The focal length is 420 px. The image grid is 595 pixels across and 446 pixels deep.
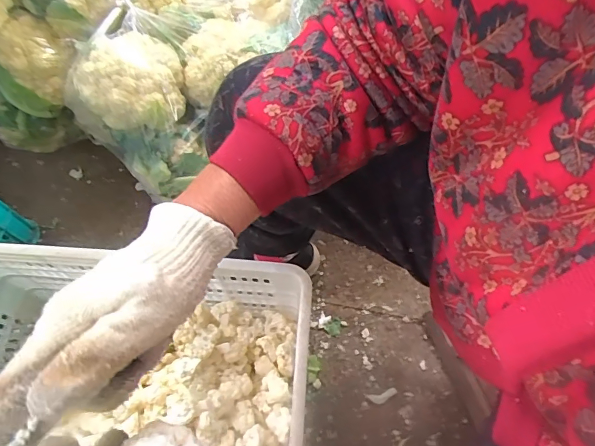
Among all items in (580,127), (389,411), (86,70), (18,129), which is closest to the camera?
(580,127)

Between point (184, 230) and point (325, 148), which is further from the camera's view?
point (325, 148)

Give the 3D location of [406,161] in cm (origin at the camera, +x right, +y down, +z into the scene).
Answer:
(10.1, -5.6, 38.8)

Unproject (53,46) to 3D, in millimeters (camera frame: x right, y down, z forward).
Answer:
(-456, -329, 786)

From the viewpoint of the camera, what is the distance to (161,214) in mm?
283

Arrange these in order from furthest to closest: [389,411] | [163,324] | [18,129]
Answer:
[18,129]
[389,411]
[163,324]

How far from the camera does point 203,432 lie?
57.0cm

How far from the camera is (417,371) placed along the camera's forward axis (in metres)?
0.762

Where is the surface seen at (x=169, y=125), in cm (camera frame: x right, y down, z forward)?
(-21.5, -16.5, 71.1)

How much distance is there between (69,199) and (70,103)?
252 millimetres

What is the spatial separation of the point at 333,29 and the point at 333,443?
662mm

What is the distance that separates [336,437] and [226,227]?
586mm

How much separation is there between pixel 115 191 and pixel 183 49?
374mm

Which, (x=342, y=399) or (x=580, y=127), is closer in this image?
(x=580, y=127)

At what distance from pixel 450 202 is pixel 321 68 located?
5.26 inches

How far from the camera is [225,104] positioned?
1.257 ft

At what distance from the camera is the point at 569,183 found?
0.182 m

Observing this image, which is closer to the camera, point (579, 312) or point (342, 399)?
point (579, 312)

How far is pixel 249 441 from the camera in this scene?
586mm

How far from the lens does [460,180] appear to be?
241mm

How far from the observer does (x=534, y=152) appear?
0.188 meters

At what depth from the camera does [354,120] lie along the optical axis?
0.306 m

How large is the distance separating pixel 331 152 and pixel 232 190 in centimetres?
8.0
